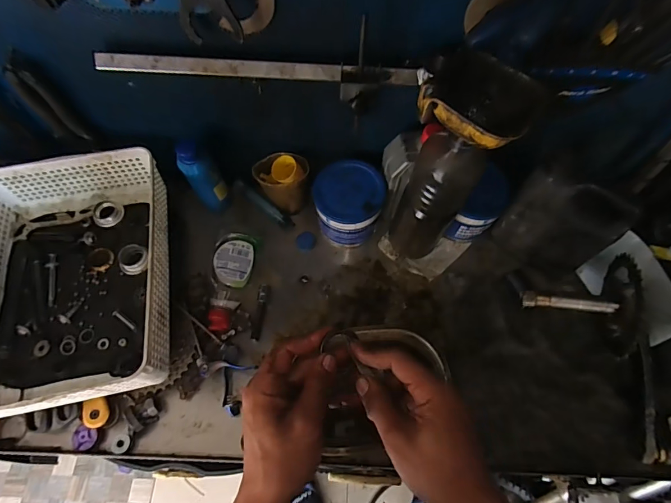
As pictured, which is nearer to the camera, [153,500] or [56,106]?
[56,106]

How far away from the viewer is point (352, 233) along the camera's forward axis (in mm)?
591

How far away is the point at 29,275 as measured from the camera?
0.56 metres

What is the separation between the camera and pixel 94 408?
0.51 metres

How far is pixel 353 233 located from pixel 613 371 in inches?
16.16

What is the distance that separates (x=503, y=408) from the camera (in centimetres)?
52.2

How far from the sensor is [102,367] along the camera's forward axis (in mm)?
515

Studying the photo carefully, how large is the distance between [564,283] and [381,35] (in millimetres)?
451

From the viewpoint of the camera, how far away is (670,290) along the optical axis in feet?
1.64

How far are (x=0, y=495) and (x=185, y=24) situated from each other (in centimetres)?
153.8

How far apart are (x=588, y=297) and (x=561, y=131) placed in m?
0.26

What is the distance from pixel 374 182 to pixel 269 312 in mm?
247

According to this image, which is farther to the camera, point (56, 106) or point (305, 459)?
point (56, 106)

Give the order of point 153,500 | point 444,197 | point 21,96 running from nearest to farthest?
point 444,197, point 21,96, point 153,500

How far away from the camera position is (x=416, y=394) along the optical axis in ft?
1.03

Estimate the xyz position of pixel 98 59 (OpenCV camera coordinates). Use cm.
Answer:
(-26.0, -21.1, 44.1)

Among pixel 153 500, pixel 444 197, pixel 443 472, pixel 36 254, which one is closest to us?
pixel 443 472

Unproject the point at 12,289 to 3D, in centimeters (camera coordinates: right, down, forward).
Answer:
(-45.0, 5.3, 56.3)

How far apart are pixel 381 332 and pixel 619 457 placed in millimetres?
340

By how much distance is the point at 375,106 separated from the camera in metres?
0.52

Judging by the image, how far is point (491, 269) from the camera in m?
0.62

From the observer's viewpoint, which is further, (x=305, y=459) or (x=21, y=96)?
(x=21, y=96)

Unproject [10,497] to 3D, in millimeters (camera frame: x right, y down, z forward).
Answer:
(-986, 748, 1230)
